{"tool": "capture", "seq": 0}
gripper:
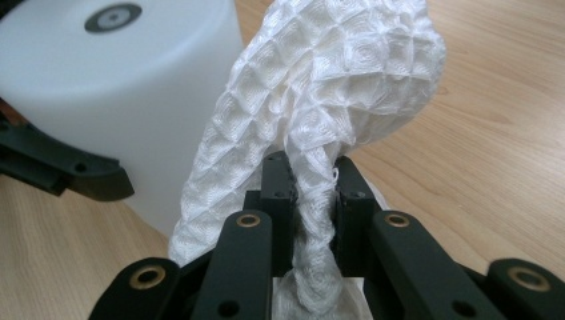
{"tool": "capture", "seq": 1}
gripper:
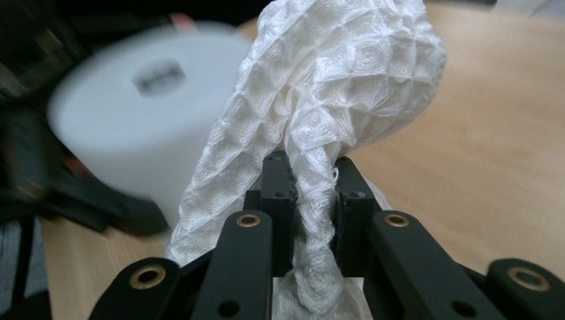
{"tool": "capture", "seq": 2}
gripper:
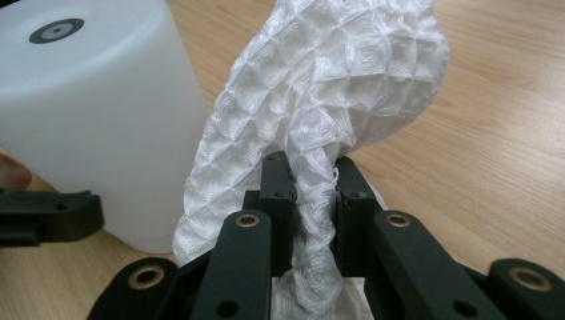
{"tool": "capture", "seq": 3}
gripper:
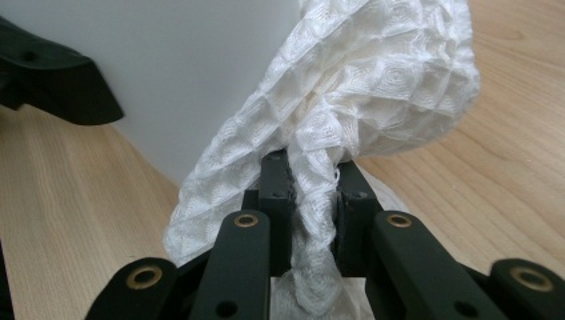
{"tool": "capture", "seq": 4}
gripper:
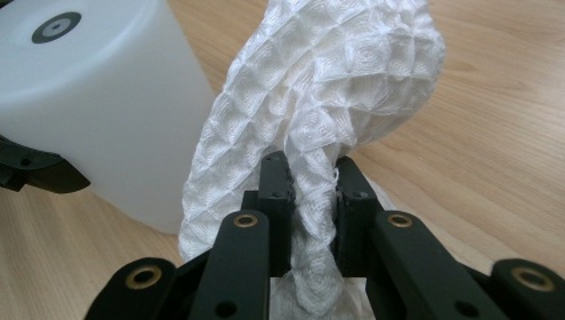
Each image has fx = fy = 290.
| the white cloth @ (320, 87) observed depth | 9 cm |
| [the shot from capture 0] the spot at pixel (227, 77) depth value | 10 cm |
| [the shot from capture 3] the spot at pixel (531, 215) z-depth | 14 cm |
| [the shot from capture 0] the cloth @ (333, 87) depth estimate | 9 cm |
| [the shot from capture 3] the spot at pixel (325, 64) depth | 9 cm |
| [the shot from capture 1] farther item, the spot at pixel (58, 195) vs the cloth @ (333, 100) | the spot at pixel (58, 195) |
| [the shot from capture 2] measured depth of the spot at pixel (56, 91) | 9 cm |
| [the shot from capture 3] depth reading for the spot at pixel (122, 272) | 6 cm |
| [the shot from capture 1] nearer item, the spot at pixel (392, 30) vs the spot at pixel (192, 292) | the spot at pixel (192, 292) |
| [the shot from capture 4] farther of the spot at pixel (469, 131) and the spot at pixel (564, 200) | the spot at pixel (469, 131) |
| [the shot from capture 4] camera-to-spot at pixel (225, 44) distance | 29 cm |
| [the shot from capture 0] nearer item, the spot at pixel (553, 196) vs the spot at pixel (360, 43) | the spot at pixel (360, 43) |
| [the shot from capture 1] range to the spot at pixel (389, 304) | 6 cm |
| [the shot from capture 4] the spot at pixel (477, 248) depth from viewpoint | 15 cm |
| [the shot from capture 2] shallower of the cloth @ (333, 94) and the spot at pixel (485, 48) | the cloth @ (333, 94) |
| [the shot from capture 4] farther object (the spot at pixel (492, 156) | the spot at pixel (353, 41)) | the spot at pixel (492, 156) |
